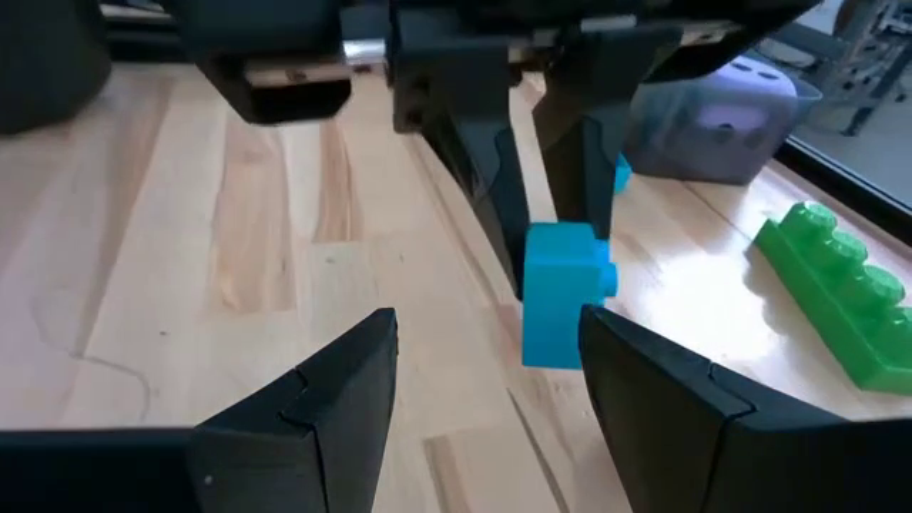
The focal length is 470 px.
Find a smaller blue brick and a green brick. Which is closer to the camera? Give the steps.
Smaller blue brick: pixel (572, 272), depth ≈ 11.9 cm
Green brick: pixel (847, 292), depth ≈ 25.7 cm
Compare the depths: 11.9 < 25.7
Closer to the camera: smaller blue brick
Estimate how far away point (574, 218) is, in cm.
15.2
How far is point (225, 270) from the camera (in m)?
0.244
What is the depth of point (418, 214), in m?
0.305
